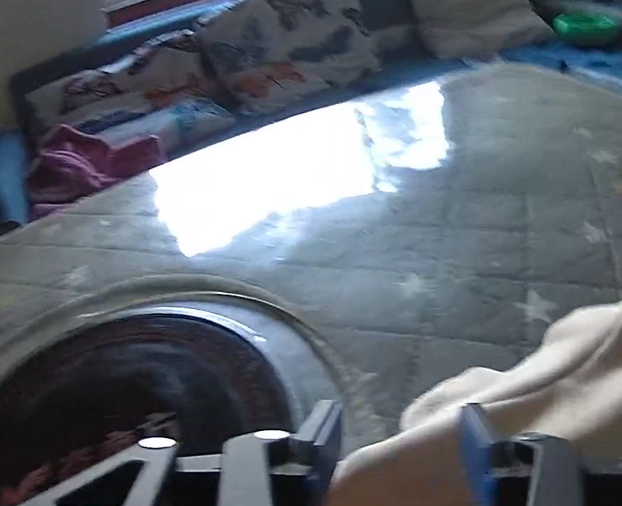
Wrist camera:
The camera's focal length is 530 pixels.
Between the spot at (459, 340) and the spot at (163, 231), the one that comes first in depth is the spot at (459, 340).
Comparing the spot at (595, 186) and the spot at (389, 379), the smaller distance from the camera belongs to the spot at (389, 379).
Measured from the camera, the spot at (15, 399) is 28 cm away.
